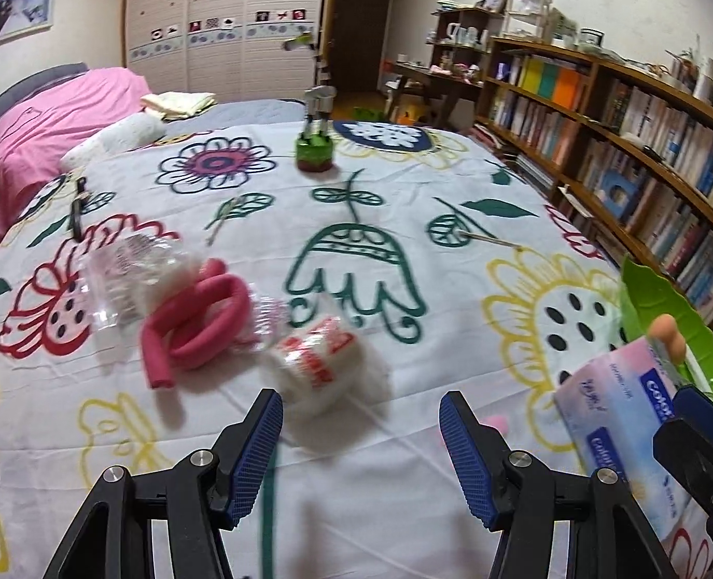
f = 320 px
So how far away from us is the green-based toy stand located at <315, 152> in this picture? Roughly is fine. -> about 322 millimetres
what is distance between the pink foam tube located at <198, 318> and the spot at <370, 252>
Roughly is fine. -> about 136 millimetres
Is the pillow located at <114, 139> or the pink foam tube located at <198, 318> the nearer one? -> the pink foam tube
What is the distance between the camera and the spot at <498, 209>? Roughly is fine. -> about 333 millimetres
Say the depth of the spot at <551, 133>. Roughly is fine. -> about 1069 millimetres
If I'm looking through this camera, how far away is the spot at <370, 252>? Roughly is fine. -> about 247 millimetres
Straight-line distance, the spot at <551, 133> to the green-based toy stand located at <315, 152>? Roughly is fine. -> about 1270 millimetres
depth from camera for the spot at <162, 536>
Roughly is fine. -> about 95 millimetres
